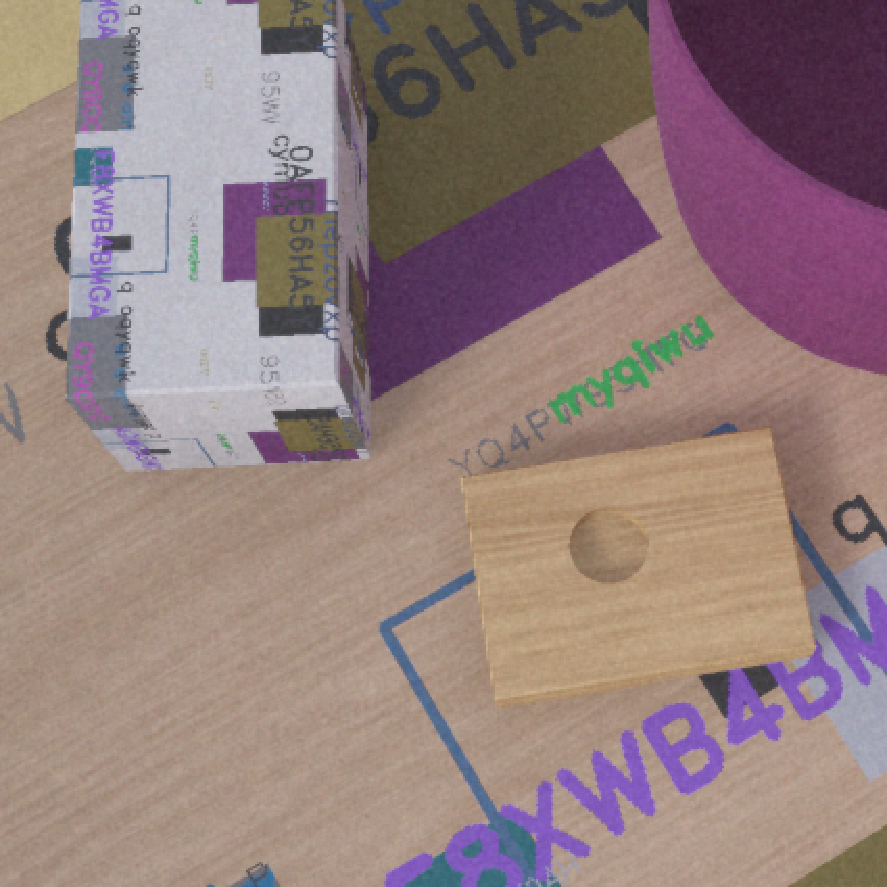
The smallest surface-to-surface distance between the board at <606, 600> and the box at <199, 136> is 2 centimeters.
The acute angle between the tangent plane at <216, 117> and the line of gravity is 90°.
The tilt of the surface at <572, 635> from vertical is 90°.
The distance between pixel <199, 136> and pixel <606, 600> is 12 centimeters.
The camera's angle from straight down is 19°.
